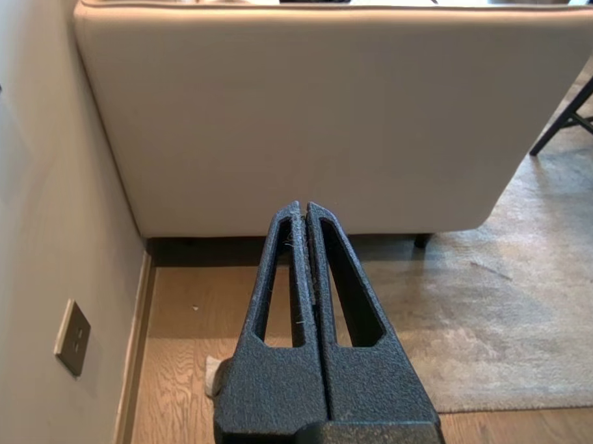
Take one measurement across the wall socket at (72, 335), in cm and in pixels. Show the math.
True span ~ 8.7 cm
Edge pixels: (66, 367), (79, 308)
Span in pixels = sqrt((79 - 66)**2 + (367 - 308)**2) = 60 px
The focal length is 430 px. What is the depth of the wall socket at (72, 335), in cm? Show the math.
Depth = focal length * true span / span in pixels = 430 * 8.7 / 60 = 62.3 cm
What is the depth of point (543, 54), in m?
0.691
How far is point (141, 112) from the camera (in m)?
0.735
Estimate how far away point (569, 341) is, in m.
1.027
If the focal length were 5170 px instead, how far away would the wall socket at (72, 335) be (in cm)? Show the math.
Depth = focal length * true span / span in pixels = 5170 * 8.7 / 60 = 749.6 cm
